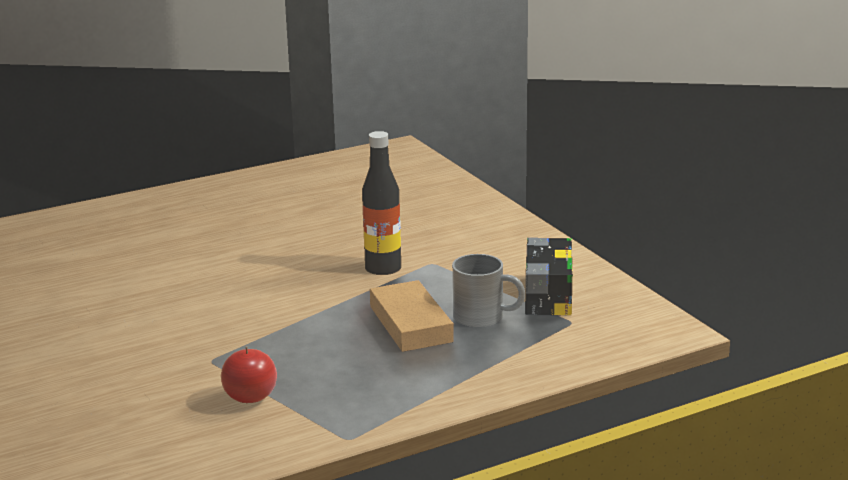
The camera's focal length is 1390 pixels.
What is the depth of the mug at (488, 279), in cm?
216.4
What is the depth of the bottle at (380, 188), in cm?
230.4
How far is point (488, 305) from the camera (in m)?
2.07
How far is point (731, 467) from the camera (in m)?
1.63
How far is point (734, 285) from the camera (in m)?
3.71
